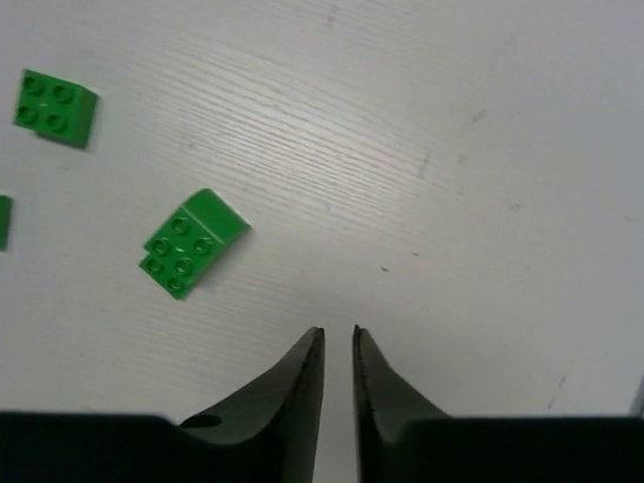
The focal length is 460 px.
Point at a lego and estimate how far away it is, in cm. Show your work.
Location: (55, 107)
Edge pixels: (46, 136), (63, 81)
Apparent span = √((63 - 46)² + (136 - 81)²) = 58 px
True span ≈ 3.2 cm
Depth = focal length · true span / apparent span = 460 · 3.2 / 58 = 25.4 cm
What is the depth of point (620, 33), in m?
0.279
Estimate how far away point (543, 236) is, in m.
0.291
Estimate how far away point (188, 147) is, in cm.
27.3
